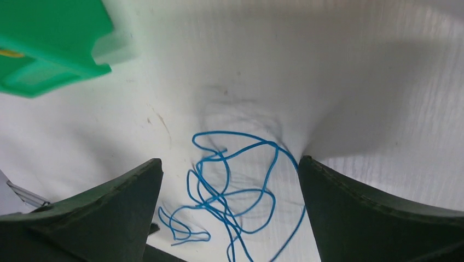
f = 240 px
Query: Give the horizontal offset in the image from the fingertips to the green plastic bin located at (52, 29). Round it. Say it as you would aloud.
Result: Left by nine centimetres
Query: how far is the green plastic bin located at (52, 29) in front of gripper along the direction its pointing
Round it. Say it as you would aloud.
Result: Four centimetres
